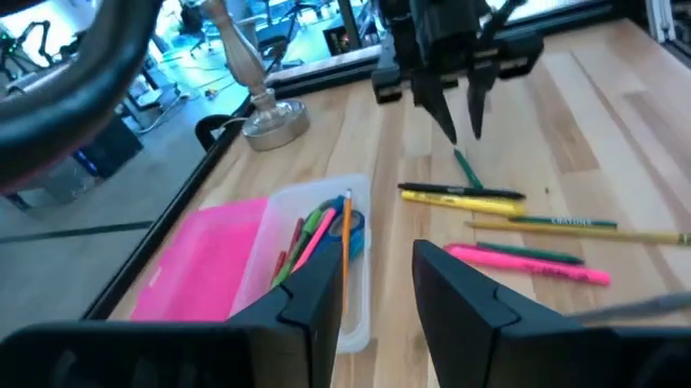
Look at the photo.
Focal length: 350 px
[INFO] the spot at pixel (x=127, y=118) observed depth: 3.396 metres
[INFO] range to the spot at pixel (x=533, y=179): 0.382 metres
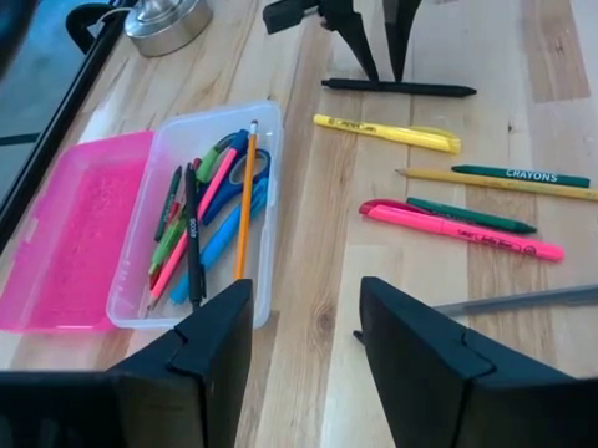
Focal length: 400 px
[INFO] the spot at pixel (x=482, y=324) observed depth: 0.265 metres
[INFO] range to the spot at pixel (x=592, y=140): 0.307 metres
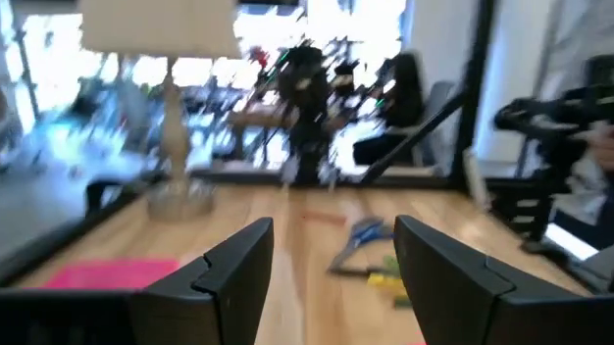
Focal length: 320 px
[INFO] the spot at pixel (x=51, y=25) observed depth: 3.410 metres
[INFO] range to the spot at pixel (x=537, y=188): 0.756 metres
